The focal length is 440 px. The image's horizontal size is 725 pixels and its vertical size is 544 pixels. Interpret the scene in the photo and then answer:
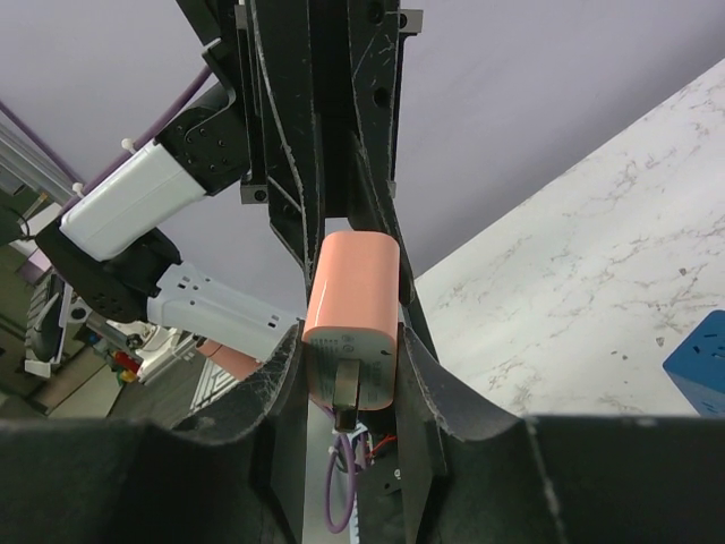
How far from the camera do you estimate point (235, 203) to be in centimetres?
73.5

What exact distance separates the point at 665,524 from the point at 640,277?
522 millimetres

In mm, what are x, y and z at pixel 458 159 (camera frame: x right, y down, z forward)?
(160, -186, 722)

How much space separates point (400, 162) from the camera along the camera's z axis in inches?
28.30

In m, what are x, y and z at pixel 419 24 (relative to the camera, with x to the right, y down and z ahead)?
(0.025, -0.104, 0.183)

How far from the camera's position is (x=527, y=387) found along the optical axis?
1.552ft

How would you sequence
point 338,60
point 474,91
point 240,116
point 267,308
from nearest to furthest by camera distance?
point 338,60, point 240,116, point 267,308, point 474,91

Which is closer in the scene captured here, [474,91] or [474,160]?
[474,91]

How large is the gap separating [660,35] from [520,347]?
521 mm

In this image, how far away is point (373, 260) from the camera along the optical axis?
0.14 metres

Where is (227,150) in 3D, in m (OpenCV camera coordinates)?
(-0.089, -0.082, 0.296)

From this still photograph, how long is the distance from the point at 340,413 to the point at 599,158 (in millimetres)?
674

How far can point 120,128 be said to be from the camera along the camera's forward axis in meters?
0.67

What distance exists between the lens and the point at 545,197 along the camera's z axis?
0.67 m

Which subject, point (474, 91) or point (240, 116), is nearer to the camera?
point (240, 116)

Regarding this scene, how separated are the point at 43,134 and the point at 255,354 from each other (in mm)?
516

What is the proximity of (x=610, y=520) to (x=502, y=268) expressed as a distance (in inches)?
24.79

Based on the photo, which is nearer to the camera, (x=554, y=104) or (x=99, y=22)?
(x=99, y=22)

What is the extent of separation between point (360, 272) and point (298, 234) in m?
0.07

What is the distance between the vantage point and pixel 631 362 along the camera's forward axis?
41.4 cm

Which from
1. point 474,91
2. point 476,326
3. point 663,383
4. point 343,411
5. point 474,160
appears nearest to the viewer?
point 343,411

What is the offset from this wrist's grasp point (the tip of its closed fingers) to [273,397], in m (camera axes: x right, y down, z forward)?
(-0.015, 0.004, -0.062)

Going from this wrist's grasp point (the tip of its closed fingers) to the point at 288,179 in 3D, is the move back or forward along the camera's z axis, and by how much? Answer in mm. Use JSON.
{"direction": "forward", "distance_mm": 42}

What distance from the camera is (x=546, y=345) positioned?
0.49 metres

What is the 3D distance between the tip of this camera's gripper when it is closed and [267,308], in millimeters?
350

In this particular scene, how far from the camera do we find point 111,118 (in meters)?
0.67

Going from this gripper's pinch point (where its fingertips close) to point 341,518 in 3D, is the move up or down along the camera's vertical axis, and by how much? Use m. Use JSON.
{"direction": "down", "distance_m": 0.270}
